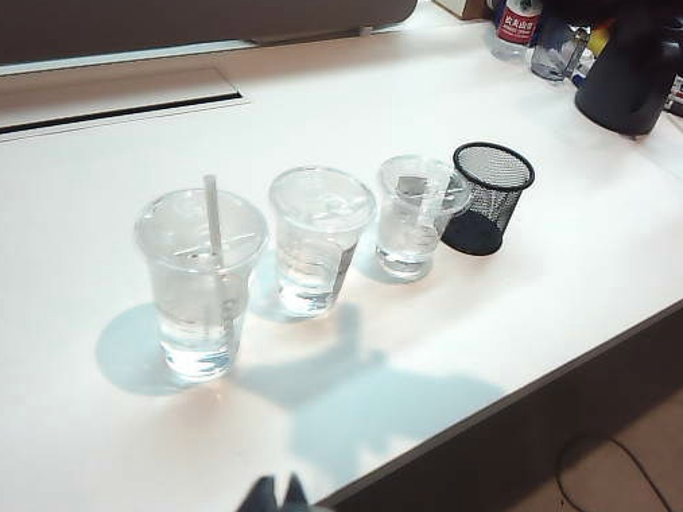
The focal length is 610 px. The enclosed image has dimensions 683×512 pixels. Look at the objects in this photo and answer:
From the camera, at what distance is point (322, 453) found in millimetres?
492

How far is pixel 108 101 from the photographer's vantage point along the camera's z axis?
0.811 m

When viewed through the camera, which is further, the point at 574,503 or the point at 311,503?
the point at 574,503

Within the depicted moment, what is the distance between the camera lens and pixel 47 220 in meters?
0.631

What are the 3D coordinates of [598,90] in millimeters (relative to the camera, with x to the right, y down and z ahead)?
(416, -267, 996)

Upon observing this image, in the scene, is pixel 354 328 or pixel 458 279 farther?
pixel 458 279

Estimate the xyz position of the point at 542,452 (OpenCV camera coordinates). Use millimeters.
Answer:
(448, 438, 1374)

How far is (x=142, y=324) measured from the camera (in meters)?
0.555

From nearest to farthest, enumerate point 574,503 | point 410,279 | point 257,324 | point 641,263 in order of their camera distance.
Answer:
point 257,324 → point 410,279 → point 641,263 → point 574,503

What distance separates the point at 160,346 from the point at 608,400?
1.298 m

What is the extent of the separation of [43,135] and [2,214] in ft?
0.489

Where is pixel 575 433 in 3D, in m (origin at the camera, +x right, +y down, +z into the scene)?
(0.542, 0.410, 1.424)

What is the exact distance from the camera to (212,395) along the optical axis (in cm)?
51.4

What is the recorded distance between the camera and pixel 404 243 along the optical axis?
0.622 meters

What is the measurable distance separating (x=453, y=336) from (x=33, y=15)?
0.657m

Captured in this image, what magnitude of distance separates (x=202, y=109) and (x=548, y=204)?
48.4cm

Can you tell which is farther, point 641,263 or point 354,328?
point 641,263

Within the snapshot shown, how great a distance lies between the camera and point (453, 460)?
1320mm

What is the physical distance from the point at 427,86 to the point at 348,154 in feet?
0.884

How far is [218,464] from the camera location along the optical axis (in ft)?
1.547

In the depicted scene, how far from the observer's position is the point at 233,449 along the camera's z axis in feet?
1.582

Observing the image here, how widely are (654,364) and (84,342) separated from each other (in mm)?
1535

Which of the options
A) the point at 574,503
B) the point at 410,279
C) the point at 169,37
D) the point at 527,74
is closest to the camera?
the point at 410,279
